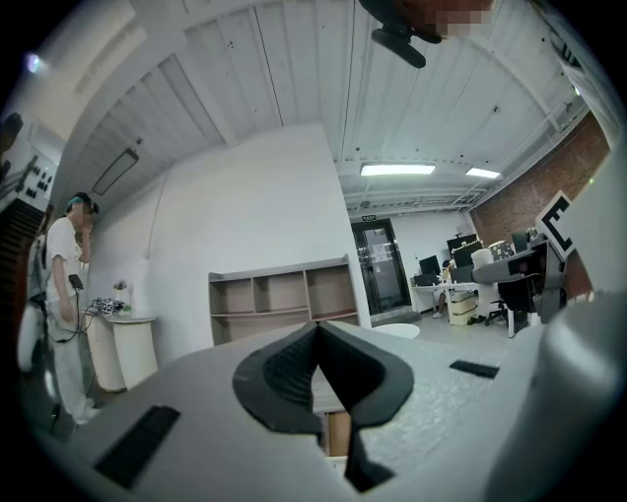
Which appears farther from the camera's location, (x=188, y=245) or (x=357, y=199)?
(x=357, y=199)

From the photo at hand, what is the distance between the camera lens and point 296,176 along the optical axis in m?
1.15

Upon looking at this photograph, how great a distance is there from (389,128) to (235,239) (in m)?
2.28

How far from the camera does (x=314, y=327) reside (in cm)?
10.1

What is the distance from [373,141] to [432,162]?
1.48m

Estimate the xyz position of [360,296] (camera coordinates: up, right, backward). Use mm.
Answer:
(-289, 296, -900)

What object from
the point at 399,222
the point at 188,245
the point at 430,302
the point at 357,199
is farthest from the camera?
the point at 399,222

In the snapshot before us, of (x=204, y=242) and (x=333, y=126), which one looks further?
(x=333, y=126)

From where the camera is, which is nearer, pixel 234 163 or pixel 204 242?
pixel 204 242

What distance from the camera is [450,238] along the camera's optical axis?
12.029ft

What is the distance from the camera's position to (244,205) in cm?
110.3

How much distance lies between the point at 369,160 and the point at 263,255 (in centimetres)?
223.1

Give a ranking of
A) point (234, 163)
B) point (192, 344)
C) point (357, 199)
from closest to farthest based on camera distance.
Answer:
point (192, 344), point (234, 163), point (357, 199)

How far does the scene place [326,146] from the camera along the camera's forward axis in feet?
4.07

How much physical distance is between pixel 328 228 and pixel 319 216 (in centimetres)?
11.1

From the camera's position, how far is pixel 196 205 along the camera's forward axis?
1139mm

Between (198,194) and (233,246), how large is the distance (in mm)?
735

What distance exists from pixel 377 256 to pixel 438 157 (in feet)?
8.81

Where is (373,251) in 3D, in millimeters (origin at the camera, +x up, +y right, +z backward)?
(-3, 1604, -3841)

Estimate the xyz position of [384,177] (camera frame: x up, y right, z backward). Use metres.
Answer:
(1.411, 1.365, -2.503)

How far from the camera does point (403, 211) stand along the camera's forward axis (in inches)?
145.25

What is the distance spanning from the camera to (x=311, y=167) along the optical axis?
1.17 m

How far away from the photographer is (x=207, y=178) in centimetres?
122.0
